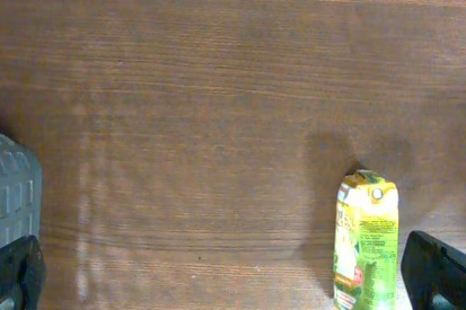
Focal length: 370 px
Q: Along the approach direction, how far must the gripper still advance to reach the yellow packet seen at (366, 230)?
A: Approximately 0.185 meters.
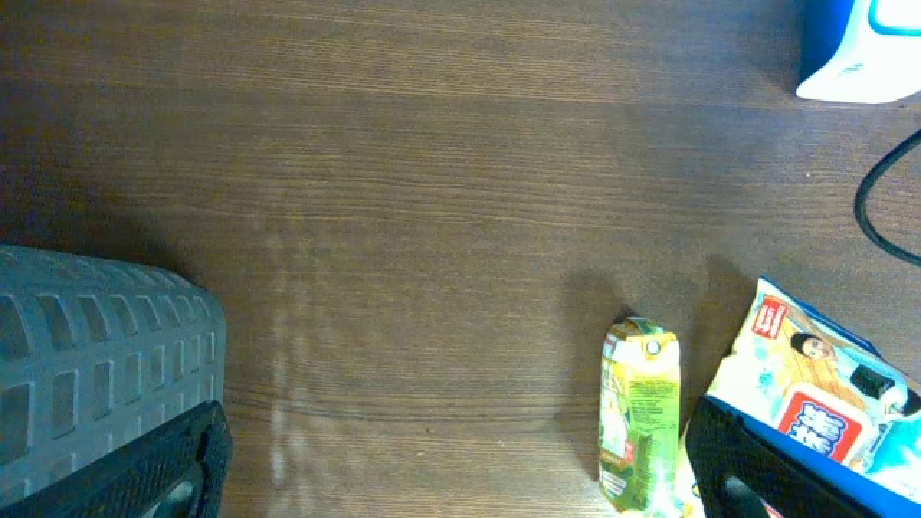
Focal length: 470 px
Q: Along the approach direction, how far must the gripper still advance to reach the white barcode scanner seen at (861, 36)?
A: Approximately 0.296 meters.
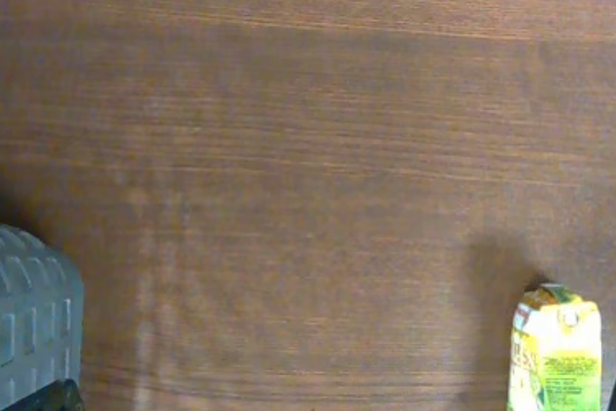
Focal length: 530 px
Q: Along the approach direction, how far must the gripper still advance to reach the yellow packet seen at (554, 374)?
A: Approximately 0.179 meters.
